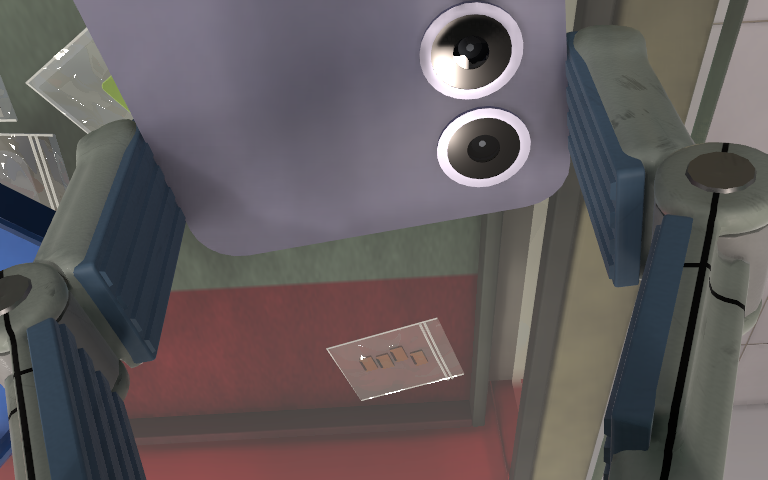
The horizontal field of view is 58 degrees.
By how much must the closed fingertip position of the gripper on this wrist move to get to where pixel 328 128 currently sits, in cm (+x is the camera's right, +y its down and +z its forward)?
(-0.6, -0.4, -0.1)

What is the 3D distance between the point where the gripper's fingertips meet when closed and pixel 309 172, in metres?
0.012

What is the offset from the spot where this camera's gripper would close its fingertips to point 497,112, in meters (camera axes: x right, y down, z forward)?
(0.024, -0.007, -0.003)

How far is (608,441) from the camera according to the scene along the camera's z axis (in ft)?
0.231

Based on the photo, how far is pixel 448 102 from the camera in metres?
0.123

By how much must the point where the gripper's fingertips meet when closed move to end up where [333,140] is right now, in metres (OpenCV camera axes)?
(-0.005, -0.002, 0.001)

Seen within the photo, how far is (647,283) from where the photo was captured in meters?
0.076

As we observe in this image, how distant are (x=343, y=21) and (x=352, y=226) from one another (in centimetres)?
4.3

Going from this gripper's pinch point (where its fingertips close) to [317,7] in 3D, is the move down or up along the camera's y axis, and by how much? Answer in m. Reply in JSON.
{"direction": "up", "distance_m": 0.021}

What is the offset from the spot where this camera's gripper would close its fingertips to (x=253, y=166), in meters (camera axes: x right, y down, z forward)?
(-0.020, 0.002, 0.004)

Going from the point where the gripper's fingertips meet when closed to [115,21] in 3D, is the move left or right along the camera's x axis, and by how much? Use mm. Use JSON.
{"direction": "left", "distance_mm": 39}

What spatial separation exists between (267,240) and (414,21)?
54 mm

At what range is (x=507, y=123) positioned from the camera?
4.92 inches

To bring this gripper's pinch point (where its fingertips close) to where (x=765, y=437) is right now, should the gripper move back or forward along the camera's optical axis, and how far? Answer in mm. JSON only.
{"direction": "forward", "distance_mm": 1598}

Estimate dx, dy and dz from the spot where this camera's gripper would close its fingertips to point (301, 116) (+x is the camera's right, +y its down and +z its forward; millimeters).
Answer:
(-10, -6, -3)

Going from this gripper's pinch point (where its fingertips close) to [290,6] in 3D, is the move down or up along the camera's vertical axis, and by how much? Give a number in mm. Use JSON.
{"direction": "up", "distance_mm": 21}

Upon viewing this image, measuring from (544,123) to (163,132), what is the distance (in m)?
0.069

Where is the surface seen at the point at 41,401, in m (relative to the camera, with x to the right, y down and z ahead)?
(-0.040, 0.019, 0.081)

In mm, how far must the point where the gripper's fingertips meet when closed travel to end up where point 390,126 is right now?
7

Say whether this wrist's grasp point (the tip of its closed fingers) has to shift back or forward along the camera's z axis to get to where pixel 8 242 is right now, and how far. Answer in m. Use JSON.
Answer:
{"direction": "forward", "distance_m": 0.039}
